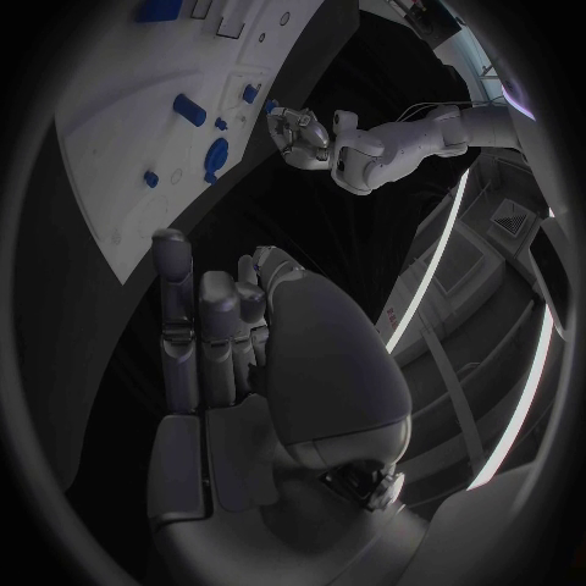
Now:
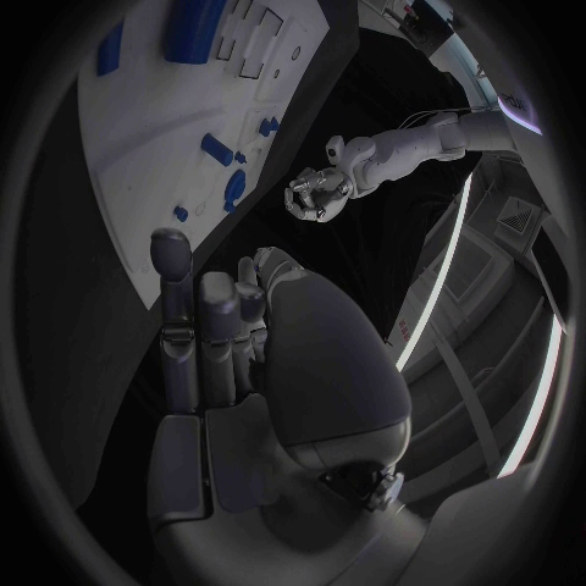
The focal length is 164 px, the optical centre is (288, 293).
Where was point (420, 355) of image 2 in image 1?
[407, 344]
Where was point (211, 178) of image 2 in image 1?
[187, 144]
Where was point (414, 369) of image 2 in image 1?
[400, 357]
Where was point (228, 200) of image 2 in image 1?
[209, 171]
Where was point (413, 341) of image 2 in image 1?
[400, 329]
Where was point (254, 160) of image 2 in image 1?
[238, 129]
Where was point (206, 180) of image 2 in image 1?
[182, 145]
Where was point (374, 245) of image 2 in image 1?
[364, 230]
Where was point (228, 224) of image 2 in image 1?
[210, 197]
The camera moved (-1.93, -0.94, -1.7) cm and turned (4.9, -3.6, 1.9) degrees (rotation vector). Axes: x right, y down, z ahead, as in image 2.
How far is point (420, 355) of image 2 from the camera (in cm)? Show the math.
In image 1: (407, 344)
Lens distortion: too large to triangulate
Depth ≈ 192.9 cm
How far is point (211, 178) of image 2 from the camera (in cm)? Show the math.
In image 1: (187, 144)
Lens distortion: too large to triangulate
Depth ≈ 20.4 cm
